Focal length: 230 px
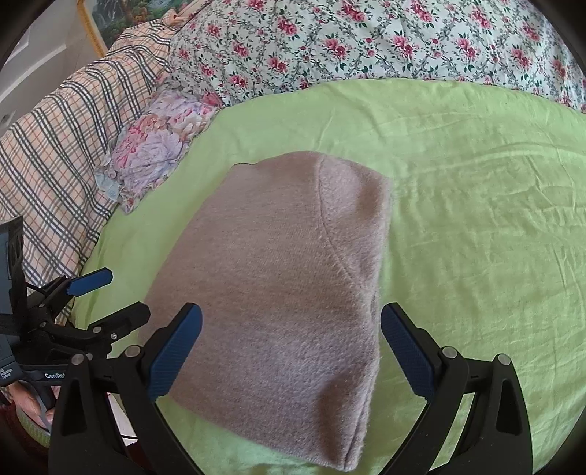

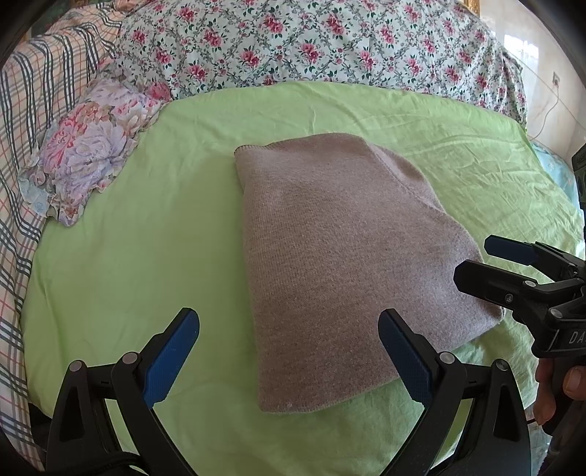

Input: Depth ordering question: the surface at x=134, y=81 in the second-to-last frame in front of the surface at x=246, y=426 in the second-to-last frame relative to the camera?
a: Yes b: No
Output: b
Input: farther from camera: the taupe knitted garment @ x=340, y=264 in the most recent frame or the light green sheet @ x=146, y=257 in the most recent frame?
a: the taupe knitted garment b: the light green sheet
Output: b
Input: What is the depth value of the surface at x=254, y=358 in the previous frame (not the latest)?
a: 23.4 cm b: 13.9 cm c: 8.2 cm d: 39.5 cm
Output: b
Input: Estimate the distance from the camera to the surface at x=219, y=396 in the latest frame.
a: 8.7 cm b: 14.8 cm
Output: b
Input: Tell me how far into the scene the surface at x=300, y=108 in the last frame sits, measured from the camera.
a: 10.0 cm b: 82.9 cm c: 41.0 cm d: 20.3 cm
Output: c
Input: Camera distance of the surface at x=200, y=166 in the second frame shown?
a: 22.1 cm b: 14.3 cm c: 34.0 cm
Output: c
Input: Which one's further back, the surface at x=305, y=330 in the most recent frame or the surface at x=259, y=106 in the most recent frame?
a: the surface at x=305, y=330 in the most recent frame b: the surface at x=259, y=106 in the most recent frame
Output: b
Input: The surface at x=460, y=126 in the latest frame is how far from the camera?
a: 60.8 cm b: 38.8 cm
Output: b
